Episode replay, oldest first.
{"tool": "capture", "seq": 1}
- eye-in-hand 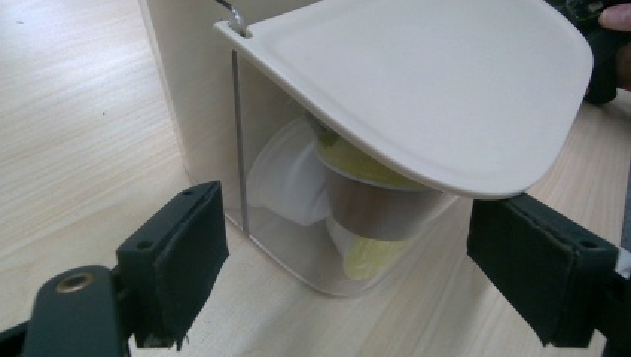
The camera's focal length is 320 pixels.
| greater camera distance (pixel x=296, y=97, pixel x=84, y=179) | pixel x=84, y=179 |
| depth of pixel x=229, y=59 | 4 inches |
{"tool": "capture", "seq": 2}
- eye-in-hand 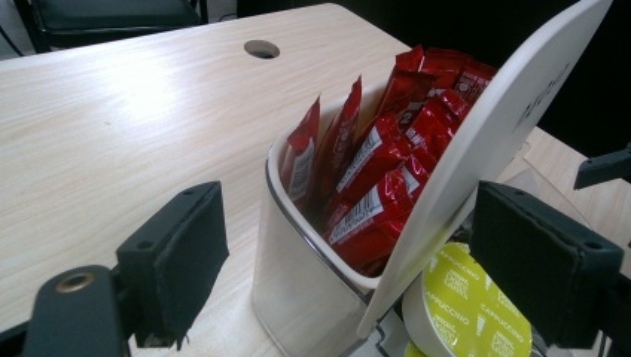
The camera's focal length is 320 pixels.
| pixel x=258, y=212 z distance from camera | 11 inches |
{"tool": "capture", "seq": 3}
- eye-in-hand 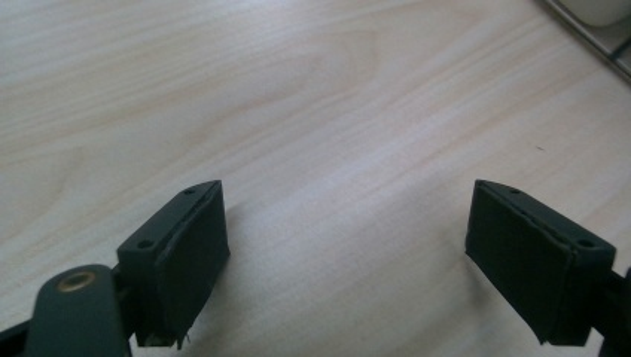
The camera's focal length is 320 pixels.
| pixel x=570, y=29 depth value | 6 inches |
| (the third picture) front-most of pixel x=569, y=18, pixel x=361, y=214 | pixel x=361, y=214 |
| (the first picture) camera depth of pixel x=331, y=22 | 4 inches |
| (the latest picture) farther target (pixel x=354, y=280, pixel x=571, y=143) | pixel x=571, y=143 |
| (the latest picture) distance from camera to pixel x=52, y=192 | 4 inches |
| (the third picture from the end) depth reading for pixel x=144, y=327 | 3 inches |
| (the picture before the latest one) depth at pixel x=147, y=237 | 3 inches |
